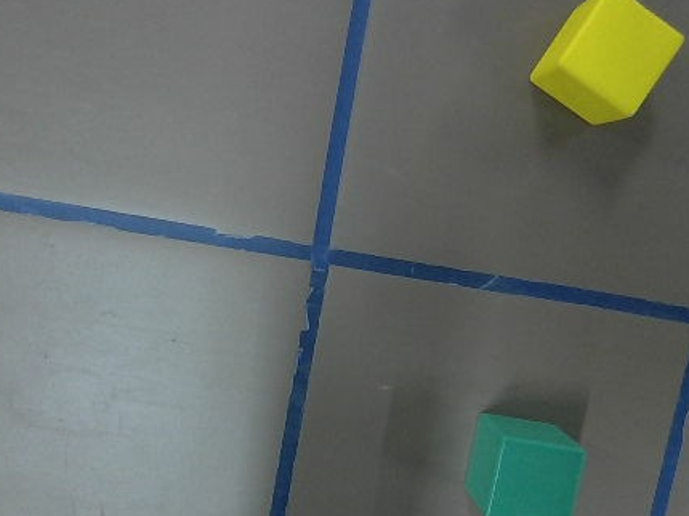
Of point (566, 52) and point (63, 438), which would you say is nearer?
point (566, 52)

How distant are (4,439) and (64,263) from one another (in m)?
0.115

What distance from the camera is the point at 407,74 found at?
0.443 m

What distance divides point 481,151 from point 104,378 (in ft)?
0.865

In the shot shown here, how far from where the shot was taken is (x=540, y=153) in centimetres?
45.3

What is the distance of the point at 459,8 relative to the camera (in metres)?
0.443

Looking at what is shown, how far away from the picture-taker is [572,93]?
427 mm

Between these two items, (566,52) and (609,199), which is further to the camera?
(609,199)

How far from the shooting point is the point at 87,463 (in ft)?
1.453

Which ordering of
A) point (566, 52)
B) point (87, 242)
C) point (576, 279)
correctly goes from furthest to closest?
point (576, 279) > point (87, 242) > point (566, 52)

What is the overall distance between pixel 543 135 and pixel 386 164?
3.75 inches

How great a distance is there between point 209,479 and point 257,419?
0.160 feet

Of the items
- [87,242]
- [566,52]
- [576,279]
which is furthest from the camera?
[576,279]

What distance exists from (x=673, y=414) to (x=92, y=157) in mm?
390

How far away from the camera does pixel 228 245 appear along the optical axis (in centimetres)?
44.1

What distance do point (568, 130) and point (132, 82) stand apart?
25.7 centimetres

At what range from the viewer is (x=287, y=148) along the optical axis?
44.0 cm

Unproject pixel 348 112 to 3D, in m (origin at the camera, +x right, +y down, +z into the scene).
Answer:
(0.002, -0.085, 0.441)

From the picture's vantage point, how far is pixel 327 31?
437 millimetres

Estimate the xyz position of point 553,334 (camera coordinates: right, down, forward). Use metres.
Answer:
(0.129, 0.047, 0.462)

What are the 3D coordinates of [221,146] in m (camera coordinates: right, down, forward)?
(-0.072, -0.065, 0.436)

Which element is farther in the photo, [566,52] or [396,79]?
[396,79]

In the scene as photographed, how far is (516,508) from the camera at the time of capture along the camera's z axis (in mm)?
421
